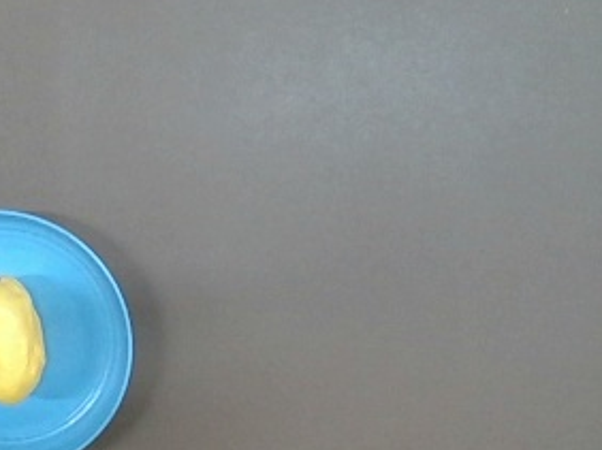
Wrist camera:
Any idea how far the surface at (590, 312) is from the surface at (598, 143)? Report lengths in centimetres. Approx. 12.3 centimeters
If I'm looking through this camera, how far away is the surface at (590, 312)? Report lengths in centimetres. Approx. 63.8 centimeters
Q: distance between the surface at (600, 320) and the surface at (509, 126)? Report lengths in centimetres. Approx. 16.1 centimeters
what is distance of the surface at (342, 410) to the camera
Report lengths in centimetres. Approx. 62.4 centimeters
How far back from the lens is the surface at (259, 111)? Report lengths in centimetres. Approx. 60.3 centimeters
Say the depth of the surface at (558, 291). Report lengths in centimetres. Approx. 63.4 centimeters
